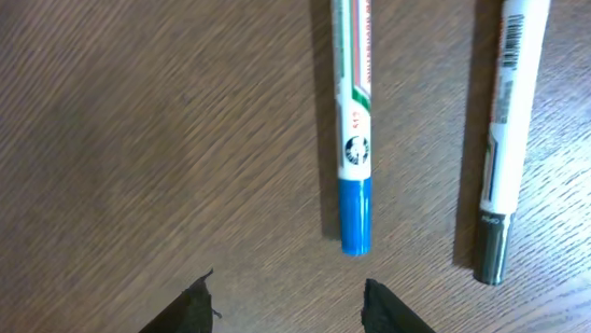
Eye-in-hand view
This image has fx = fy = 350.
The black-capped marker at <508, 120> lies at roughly 0.154 meters from the camera.
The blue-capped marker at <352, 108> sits 0.152 meters from the camera.
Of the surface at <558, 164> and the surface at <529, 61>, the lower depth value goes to the surface at <529, 61>.
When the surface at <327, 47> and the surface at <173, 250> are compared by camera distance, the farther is the surface at <173, 250>.
